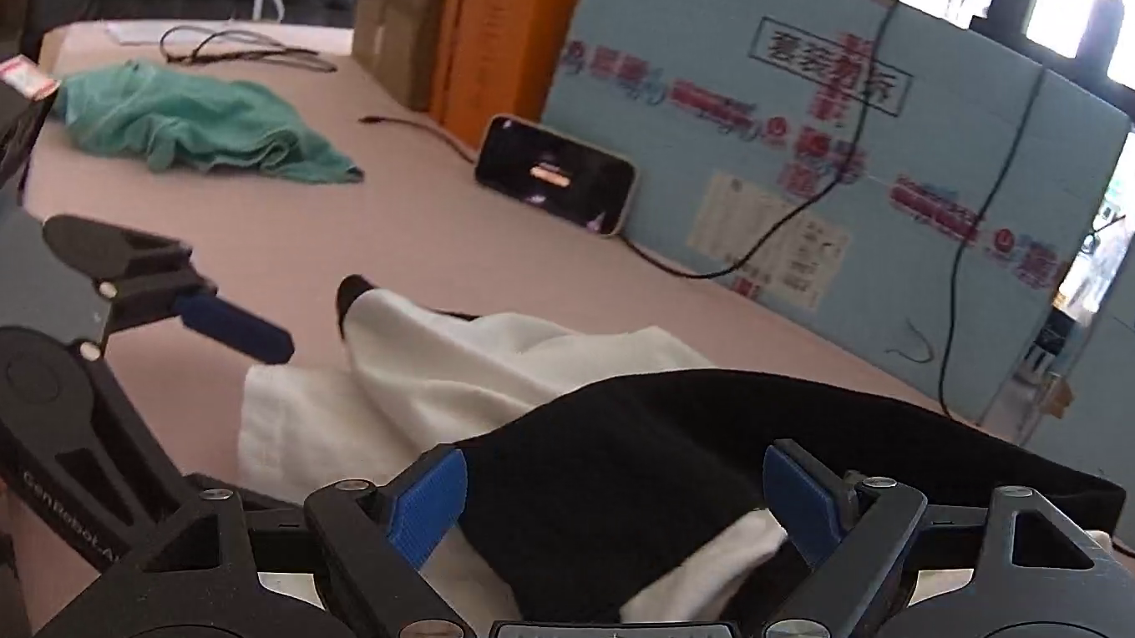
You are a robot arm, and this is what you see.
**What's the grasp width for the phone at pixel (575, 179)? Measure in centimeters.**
6.9

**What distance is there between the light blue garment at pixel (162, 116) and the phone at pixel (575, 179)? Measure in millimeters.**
369

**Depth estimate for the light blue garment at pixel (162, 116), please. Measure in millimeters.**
391

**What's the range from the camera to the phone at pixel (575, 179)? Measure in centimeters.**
54.7

